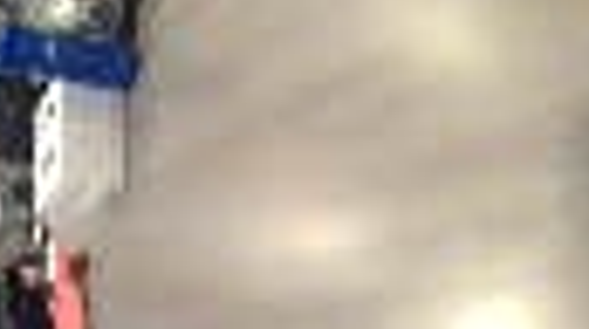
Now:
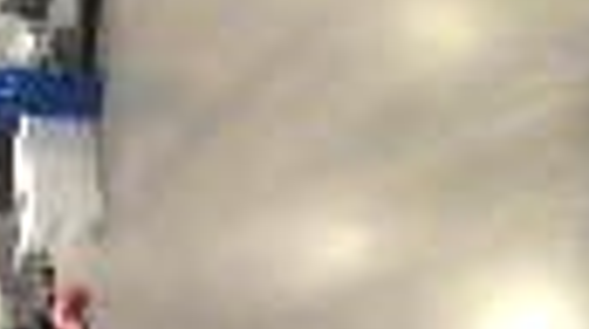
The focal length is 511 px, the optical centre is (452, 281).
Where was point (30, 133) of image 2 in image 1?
[62, 97]
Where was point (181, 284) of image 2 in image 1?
[203, 267]
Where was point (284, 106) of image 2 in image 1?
[339, 126]
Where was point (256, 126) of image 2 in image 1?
[307, 139]
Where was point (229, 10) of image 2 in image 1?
[290, 24]
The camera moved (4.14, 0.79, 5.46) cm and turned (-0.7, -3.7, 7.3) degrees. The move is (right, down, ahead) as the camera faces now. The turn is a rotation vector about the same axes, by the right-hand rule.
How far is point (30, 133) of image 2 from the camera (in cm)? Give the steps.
Same point in image 1: (62, 97)
Lens distortion: too large to triangulate
Estimated depth ≈ 59.3 cm
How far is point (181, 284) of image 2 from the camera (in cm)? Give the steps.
Same point in image 1: (203, 267)
Lens distortion: too large to triangulate
Estimated depth ≈ 50.1 cm
